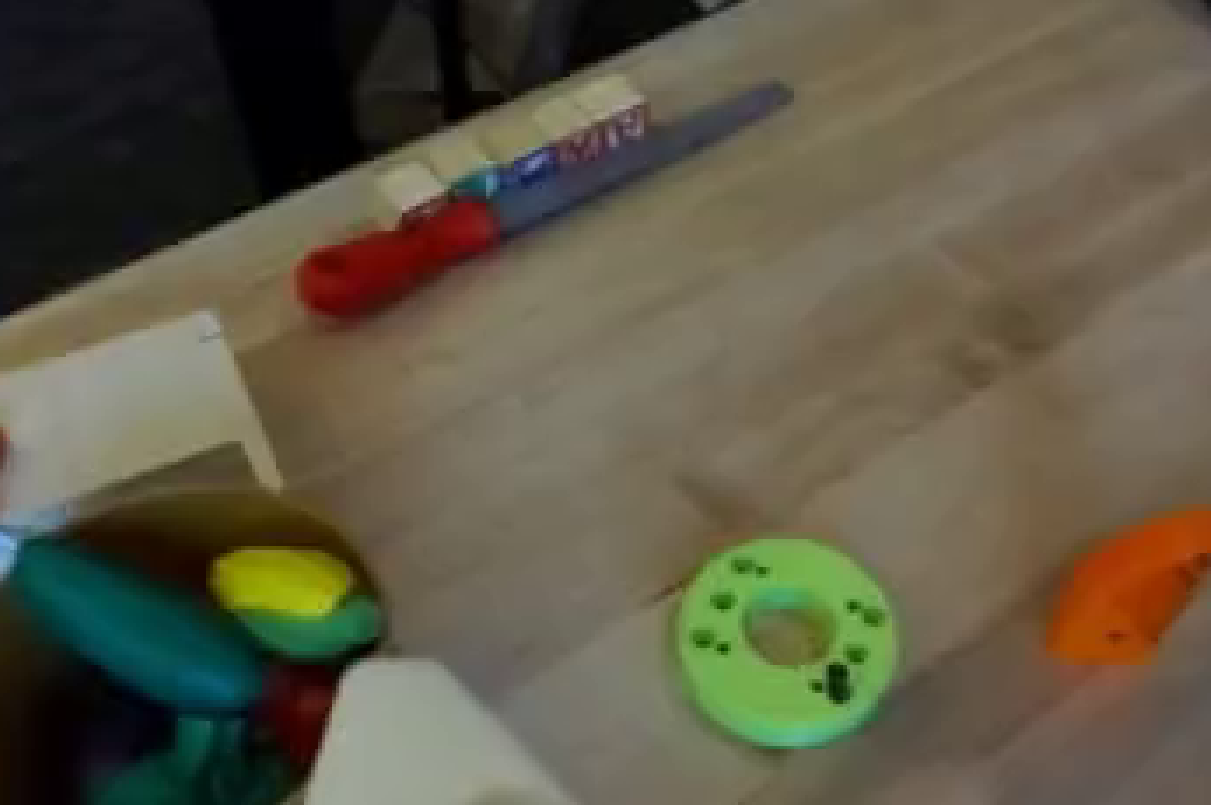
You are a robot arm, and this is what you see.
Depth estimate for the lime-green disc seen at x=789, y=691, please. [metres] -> 0.491
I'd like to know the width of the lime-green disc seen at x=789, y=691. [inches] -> 3.4
